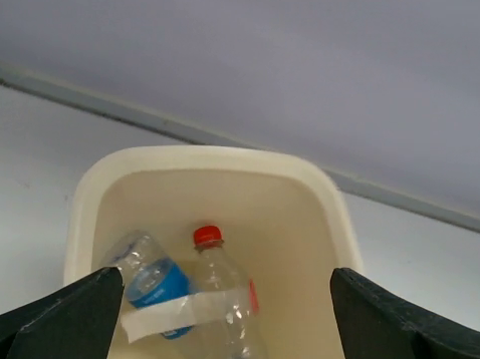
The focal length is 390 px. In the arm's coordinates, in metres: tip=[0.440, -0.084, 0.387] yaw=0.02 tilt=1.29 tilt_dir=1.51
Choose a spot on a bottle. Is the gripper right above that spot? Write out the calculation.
Bottle: at (233, 342)
Going straight down, the gripper lands at: (154, 352)
Offset right in the picture ~ 0.066 m
Offset up in the picture ~ 0.002 m
Picture right, in the arm's axes = (cos(yaw), sin(yaw)) = (cos(0.02), sin(0.02)) = (1.000, 0.020)
Picture up, in the arm's axes = (-sin(yaw), cos(yaw)) = (-0.020, 1.000)
Move = offset right * picture right + offset up * picture up = 0.066 * (1.000, 0.020) + 0.002 * (-0.020, 1.000) = (0.066, 0.003) m
New position = tip + move = (0.440, -0.084) + (0.066, 0.003) = (0.506, -0.081) m
Length of the move = sqrt(0.066**2 + 0.003**2) = 0.066 m
Lined up (within 0.02 m)? 0.066 >= 0.02, so no
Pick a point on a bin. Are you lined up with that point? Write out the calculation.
Bin: at (278, 209)
Going straight down, the gripper lands at: (154, 352)
Offset right in the picture ~ 0.086 m
Offset up in the picture ~ 0.108 m
Picture right, in the arm's axes = (cos(yaw), sin(yaw)) = (cos(0.02), sin(0.02)) = (1.000, 0.020)
Picture up, in the arm's axes = (-sin(yaw), cos(yaw)) = (-0.020, 1.000)
Move = offset right * picture right + offset up * picture up = 0.086 * (1.000, 0.020) + 0.108 * (-0.020, 1.000) = (0.084, 0.110) m
New position = tip + move = (0.440, -0.084) + (0.084, 0.110) = (0.524, 0.026) m
Length of the move = sqrt(0.084**2 + 0.110**2) = 0.138 m
Lined up (within 0.02 m)? 0.138 >= 0.02, so no
